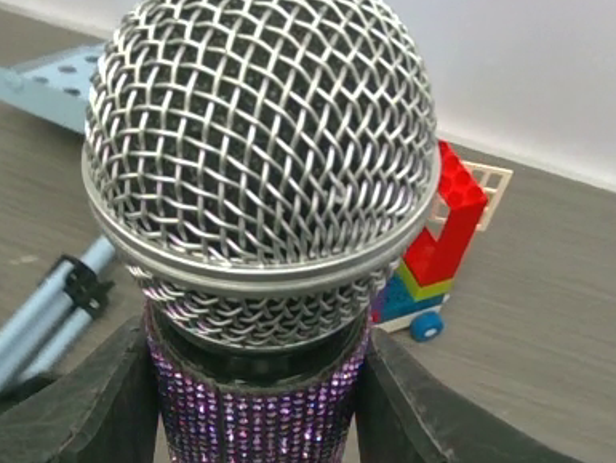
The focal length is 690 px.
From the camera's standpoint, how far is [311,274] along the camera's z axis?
8.6 cm

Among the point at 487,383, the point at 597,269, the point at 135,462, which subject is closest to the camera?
the point at 135,462

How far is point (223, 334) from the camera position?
0.320 ft

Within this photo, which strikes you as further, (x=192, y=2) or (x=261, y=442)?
(x=261, y=442)

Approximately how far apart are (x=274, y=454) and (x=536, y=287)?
1.898ft

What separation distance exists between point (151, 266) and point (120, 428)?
0.029m

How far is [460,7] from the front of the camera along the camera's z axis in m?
0.701

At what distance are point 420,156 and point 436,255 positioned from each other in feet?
1.476

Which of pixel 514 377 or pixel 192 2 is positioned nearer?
pixel 192 2

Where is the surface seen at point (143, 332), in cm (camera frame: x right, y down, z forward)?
(-3.1, 1.9, 12.9)

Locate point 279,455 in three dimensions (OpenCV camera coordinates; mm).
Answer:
(-5, 40, 123)

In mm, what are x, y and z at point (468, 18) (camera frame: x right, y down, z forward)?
(159, -212, 706)

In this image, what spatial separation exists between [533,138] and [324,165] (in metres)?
0.742

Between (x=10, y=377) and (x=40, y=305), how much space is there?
5.9 centimetres

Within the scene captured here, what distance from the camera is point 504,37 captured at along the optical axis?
0.707 metres

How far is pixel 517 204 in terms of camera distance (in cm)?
72.6

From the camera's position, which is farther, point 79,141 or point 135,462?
point 79,141

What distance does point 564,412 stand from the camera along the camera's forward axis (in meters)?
0.574

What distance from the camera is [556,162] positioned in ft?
2.534

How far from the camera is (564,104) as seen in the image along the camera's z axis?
736 mm

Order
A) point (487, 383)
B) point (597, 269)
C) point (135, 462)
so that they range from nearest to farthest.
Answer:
1. point (135, 462)
2. point (487, 383)
3. point (597, 269)

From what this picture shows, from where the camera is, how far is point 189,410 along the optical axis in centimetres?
11.8

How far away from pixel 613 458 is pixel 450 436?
541mm
